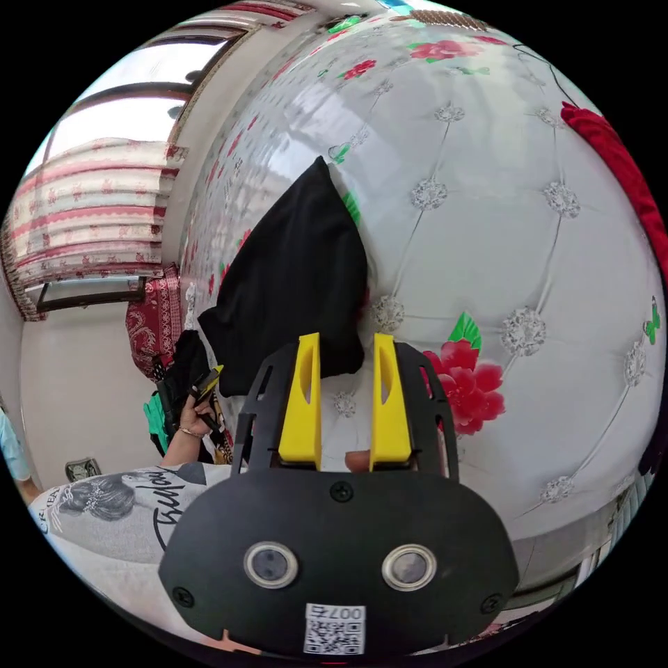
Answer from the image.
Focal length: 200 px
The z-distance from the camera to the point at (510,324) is 117 mm.
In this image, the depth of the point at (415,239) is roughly 163 mm.
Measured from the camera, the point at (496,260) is 119 mm away.
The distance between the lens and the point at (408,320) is 179 mm.
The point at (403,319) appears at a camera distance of 182 mm.
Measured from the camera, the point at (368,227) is 196 mm away.
